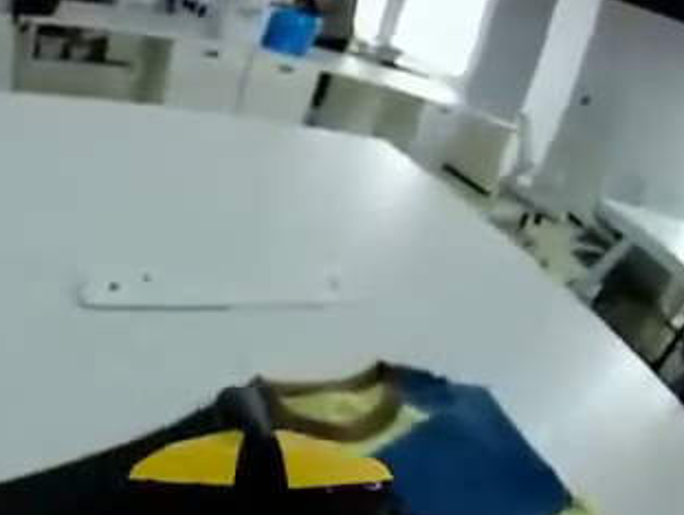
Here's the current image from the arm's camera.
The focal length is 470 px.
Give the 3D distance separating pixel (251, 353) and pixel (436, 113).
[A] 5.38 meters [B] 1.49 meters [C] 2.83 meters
[C]
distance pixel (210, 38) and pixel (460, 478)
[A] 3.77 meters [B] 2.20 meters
[B]
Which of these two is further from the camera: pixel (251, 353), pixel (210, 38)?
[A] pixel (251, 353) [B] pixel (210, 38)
[B]
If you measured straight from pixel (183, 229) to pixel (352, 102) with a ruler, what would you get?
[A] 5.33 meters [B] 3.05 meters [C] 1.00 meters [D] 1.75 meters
[B]
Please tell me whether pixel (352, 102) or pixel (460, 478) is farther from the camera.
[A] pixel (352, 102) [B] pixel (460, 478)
[A]
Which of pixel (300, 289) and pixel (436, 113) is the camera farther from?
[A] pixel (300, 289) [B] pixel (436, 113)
[B]
